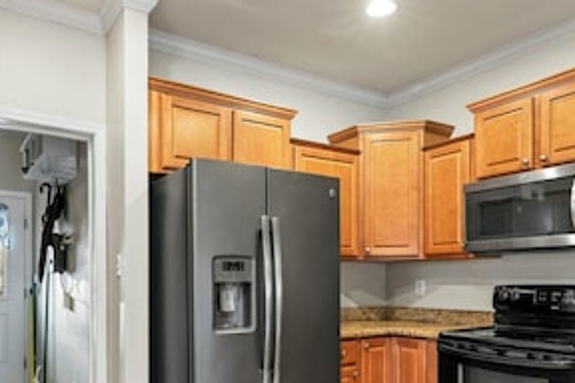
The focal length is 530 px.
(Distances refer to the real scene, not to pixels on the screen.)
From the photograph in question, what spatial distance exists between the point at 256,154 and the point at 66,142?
151 centimetres

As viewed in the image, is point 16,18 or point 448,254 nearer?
point 16,18

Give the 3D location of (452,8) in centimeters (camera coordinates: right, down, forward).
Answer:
(90, -98, 328)

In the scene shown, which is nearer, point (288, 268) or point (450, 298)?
point (288, 268)

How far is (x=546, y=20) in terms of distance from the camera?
3.46 meters

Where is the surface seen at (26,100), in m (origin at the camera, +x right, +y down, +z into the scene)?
(-1.40, -0.47, 2.83)

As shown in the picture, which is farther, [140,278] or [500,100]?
[500,100]

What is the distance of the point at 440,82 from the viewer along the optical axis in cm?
424

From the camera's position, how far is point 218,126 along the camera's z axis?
3.20 meters

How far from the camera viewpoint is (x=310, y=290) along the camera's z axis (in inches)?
111

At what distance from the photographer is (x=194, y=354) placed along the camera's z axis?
240 cm

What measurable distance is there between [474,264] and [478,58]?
1.40m

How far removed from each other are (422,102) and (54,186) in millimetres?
3259

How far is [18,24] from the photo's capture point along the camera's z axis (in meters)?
2.89

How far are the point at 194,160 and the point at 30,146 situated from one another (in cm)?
272

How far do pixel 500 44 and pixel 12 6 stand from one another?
2.94 meters

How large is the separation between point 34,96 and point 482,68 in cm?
291

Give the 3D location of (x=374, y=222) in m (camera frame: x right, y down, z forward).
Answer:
(0.59, 0.24, 3.81)

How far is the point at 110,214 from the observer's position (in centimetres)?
293

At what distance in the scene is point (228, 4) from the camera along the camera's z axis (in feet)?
10.2

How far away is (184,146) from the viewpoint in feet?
10.0
